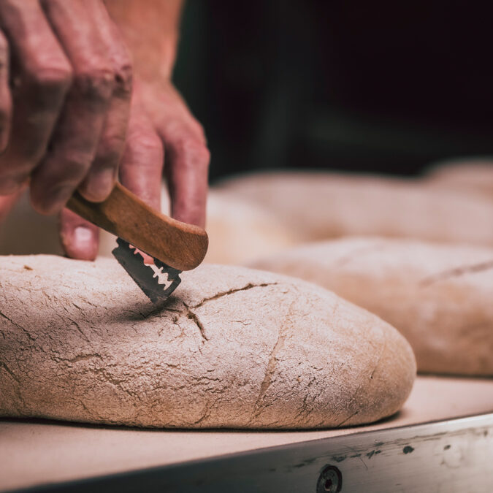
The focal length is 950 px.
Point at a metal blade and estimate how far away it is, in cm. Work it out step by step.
Location: (147, 273)
Opposite edges: (116, 247), (172, 292)
Size in the image = √((172 - 116)² + (292 - 247)²) = 72 px
Actual size ≈ 3.3 cm
Depth = focal length · actual size / size in the image = 950 · 3.3 / 72 = 43.5 cm
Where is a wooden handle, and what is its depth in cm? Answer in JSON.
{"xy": [112, 213], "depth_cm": 40.6}
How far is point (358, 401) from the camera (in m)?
0.45
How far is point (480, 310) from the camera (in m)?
0.58
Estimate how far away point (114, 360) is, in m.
0.43
